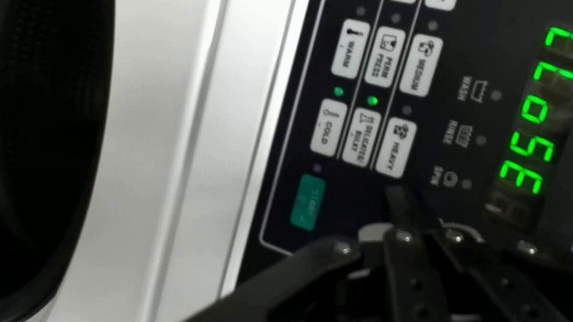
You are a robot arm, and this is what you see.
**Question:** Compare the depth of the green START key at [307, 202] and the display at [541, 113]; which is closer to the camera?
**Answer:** the display

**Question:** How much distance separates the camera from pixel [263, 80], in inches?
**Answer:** around 8.0in

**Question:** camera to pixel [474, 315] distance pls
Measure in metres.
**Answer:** around 0.095m

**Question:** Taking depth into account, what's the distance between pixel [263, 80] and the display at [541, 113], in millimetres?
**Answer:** around 116mm

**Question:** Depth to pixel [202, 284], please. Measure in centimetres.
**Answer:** around 22.3cm

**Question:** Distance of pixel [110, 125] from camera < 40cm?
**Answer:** yes

